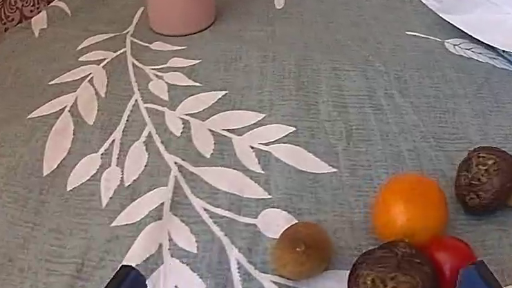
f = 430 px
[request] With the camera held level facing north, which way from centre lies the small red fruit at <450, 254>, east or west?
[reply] East
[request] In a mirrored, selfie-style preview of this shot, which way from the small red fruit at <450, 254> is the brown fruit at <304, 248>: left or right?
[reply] Right
